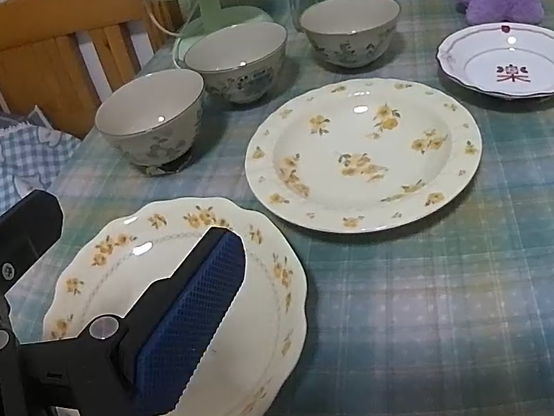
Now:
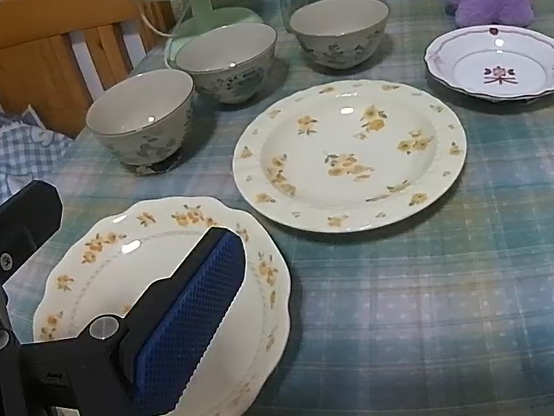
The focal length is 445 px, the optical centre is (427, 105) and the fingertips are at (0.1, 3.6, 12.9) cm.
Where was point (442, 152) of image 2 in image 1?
[457, 152]
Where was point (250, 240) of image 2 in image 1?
[264, 241]
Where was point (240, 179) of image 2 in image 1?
[253, 180]
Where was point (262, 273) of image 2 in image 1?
[277, 275]
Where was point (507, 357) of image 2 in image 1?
[524, 358]
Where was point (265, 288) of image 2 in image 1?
[280, 291]
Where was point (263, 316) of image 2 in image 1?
[278, 319]
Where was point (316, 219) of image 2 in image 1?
[331, 220]
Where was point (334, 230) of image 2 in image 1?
[349, 231]
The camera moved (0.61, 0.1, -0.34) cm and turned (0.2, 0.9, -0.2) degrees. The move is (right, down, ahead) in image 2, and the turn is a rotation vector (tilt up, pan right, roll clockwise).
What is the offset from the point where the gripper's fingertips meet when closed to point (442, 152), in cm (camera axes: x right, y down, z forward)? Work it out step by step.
In image 1: (457, 152)
Lens distortion: small
Corrected for the turn = (457, 152) rotated by (-0.2, -0.9, 0.2) degrees = (450, 154)
Parallax in x = 450 − 442 = 8 px, too small to triangulate
Estimated depth ≈ 37.7 cm
Right of the camera = (x − centre x) × depth ÷ focal length = (442 − 427) × 37.7 ÷ 445 = 1.3 cm
Down from the camera = (y − centre y) × depth ÷ focal length = (152 − 105) × 37.7 ÷ 445 = 4.0 cm
Offset = (right, down, depth) − fingertips = (1.3, 4.0, 37.7) − (0.1, 3.6, 12.9) = (1.2, 0.4, 24.8) cm
Between the fingers? no
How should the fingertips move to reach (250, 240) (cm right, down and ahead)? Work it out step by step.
In image 1: (264, 241)
Lens distortion: too large to triangulate
Estimated depth ≈ 30.0 cm
Right of the camera ≈ -13.1 cm
Down from the camera ≈ 10.0 cm
Offset = (right, down, depth) − fingertips = (-13.1, 10.0, 30.0) − (0.1, 3.6, 12.9) = (-13.2, 6.4, 17.1) cm
Between the fingers? no
